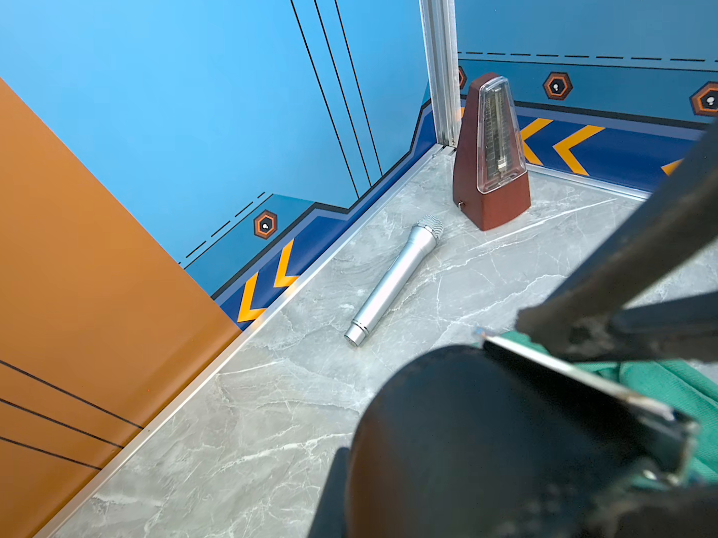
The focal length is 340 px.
the spot at pixel <258, 212> or the spot at pixel <141, 20> in front = spot at pixel <141, 20>
sensor-to-spot at pixel <177, 92> distance (metres) = 0.410
Euclidean distance the spot at pixel <399, 139> to the spot at pixel <258, 212> (metres) = 0.339
camera-to-spot at pixel <399, 139> distance (metres) = 0.707
the spot at pixel <223, 292> z-depth (metres) = 0.553
